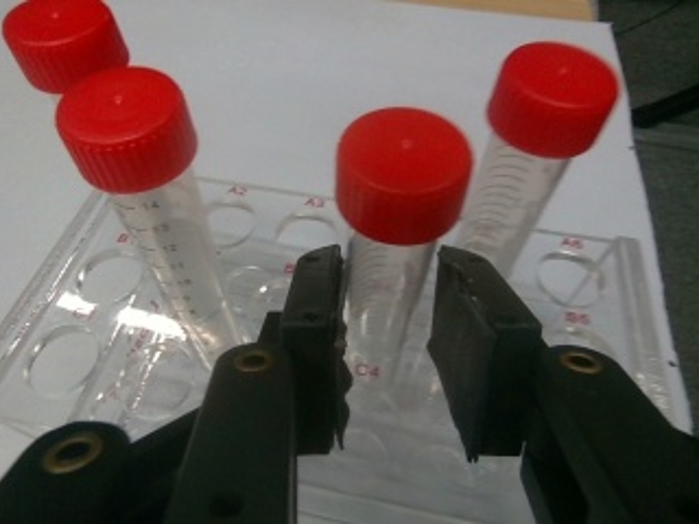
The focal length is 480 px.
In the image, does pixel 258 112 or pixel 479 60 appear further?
pixel 479 60

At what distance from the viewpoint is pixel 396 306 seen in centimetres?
8.4

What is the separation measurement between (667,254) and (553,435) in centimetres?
110.0

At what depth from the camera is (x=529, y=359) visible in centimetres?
7.3

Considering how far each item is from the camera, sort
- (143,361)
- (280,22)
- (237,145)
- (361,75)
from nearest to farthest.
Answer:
(143,361)
(237,145)
(361,75)
(280,22)

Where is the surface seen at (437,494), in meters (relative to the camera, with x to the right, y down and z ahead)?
(0.029, 0.076, 0.155)

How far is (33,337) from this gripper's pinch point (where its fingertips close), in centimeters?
9.1

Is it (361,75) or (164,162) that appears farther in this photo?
(361,75)

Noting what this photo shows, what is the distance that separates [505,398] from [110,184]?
73mm

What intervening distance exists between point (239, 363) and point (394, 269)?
0.027 meters

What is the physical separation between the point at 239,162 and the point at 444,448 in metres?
0.170

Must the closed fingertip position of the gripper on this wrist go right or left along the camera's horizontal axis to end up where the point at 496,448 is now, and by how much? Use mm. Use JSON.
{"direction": "right", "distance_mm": 18}

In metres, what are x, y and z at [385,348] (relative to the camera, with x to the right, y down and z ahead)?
(0.007, 0.017, 0.095)

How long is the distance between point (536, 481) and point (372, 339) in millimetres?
37

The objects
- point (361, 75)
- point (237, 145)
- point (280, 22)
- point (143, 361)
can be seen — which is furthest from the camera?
point (280, 22)

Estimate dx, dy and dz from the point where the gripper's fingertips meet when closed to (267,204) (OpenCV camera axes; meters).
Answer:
(-0.047, -0.035, 0.118)

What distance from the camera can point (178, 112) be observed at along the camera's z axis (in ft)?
0.252

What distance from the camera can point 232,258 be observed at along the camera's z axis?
0.209 meters

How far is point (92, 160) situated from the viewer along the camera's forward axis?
0.074 meters

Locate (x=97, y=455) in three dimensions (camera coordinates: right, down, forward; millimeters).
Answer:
(-30, 23, 56)

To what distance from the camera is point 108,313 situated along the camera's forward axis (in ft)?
0.643

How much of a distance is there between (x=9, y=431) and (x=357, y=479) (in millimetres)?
128

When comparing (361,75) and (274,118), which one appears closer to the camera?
(274,118)

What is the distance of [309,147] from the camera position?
0.254 meters

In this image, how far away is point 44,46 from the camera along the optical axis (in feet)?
0.289

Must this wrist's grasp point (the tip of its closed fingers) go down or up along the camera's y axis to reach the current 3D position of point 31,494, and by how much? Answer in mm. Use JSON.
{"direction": "down", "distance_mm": 18}

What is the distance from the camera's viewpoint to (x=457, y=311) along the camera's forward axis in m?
0.085
